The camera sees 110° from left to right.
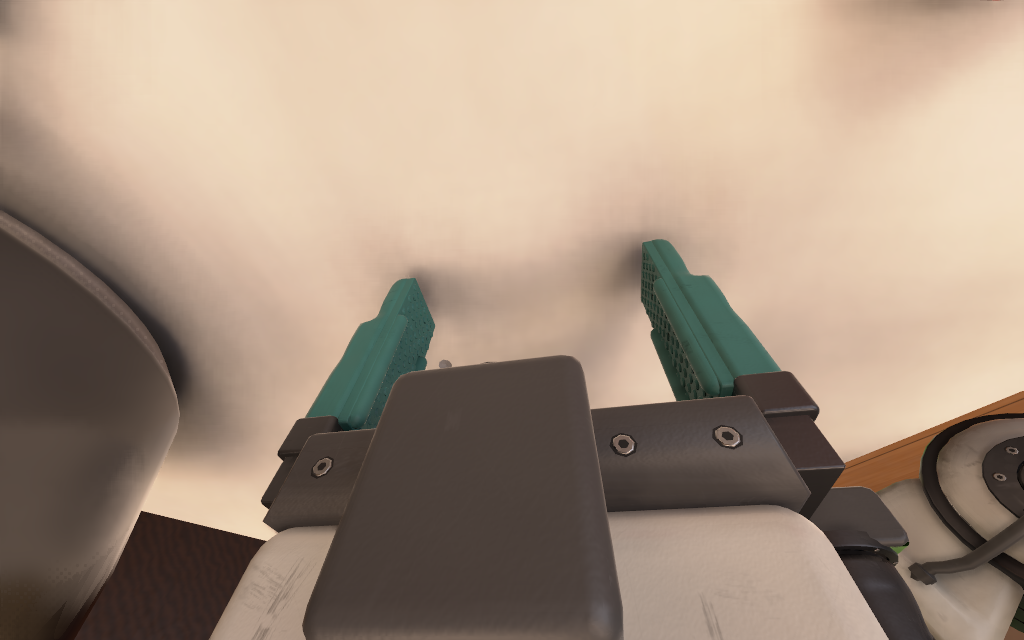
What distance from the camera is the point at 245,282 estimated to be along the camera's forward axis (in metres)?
0.173

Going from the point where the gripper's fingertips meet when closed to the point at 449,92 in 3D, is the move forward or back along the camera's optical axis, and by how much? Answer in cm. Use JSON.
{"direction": "back", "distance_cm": 3.6}

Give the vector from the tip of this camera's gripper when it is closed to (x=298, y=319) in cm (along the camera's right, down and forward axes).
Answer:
(-11.8, 1.4, 2.9)

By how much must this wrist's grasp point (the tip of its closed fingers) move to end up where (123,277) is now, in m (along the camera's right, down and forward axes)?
(-0.195, -0.006, 0.016)

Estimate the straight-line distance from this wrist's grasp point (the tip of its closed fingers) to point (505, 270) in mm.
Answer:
15

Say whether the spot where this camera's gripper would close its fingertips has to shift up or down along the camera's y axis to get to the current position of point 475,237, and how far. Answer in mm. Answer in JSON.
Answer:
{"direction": "up", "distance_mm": 21}

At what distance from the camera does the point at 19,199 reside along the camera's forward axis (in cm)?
15.0

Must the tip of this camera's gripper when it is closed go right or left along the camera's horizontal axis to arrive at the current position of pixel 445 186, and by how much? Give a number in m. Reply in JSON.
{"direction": "left", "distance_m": 0.033}

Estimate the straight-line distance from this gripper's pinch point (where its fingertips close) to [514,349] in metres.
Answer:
0.048

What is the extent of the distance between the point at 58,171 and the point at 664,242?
0.240m

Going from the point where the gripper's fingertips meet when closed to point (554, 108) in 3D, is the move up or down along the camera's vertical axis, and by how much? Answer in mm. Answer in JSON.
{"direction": "up", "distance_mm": 58}

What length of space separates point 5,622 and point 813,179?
12.22 inches

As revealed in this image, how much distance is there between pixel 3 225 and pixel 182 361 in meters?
0.092

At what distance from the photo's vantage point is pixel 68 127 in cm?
13.2

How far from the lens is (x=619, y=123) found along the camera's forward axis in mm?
125

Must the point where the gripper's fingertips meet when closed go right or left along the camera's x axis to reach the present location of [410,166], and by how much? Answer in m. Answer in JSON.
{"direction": "left", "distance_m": 0.046}

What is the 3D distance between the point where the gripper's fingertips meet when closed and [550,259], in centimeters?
1.6

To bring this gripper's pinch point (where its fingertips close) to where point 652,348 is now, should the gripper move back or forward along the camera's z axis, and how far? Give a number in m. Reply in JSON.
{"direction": "forward", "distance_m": 0.033}

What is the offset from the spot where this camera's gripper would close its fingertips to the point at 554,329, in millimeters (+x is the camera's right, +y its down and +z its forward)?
(14, 19, 27)

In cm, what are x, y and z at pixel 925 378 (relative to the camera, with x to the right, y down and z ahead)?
(22.7, 3.2, 19.7)
